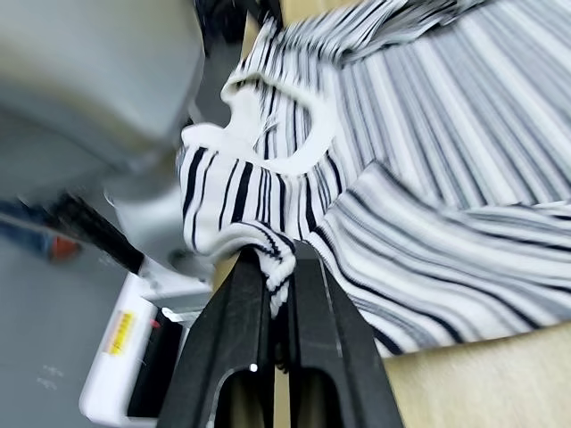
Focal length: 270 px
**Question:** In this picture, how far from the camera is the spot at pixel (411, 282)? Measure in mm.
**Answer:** 138 mm, roughly.

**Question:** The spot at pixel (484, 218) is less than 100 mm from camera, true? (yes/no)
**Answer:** no

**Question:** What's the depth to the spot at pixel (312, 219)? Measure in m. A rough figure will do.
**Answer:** I'd estimate 0.17 m.

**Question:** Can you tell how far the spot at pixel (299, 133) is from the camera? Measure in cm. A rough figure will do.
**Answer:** Looks like 23 cm.

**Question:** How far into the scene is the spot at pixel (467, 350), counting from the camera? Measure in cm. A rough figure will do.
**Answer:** Roughly 12 cm from the viewpoint.

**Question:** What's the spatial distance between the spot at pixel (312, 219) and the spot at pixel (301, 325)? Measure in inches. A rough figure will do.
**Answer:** Estimated: 5 in.

